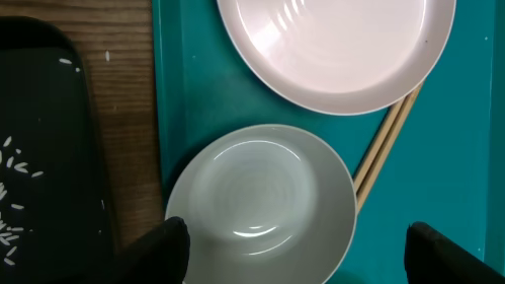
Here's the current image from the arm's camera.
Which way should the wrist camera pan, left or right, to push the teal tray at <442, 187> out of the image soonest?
left
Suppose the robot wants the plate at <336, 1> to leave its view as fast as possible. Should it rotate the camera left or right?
left
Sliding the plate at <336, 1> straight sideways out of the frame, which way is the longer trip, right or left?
left
